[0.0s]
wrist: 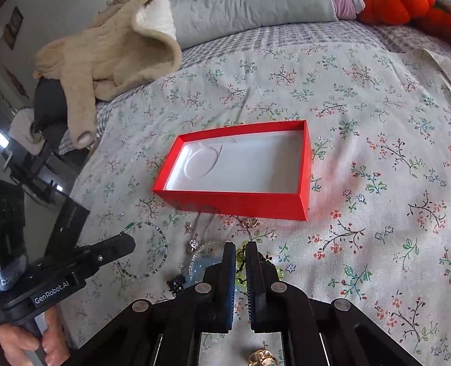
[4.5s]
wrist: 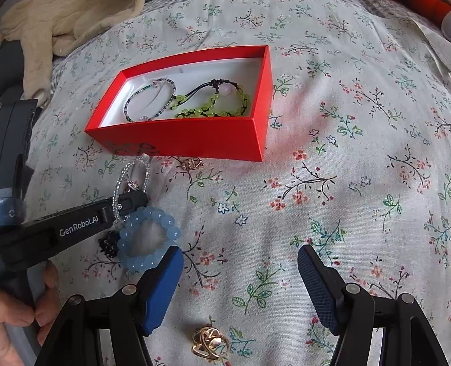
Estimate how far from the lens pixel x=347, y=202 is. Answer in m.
0.140
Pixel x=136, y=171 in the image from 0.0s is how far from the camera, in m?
0.380
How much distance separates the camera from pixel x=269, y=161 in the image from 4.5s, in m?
0.167
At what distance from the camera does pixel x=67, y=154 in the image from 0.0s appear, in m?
1.002
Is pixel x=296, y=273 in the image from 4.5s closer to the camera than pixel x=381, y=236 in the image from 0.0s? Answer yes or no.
Yes.
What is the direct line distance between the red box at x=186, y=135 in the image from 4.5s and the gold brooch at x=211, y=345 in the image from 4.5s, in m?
0.161
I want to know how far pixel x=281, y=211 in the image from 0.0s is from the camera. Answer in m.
0.195
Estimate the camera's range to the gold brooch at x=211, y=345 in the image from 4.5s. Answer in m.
0.116
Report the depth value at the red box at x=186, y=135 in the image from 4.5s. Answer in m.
0.153
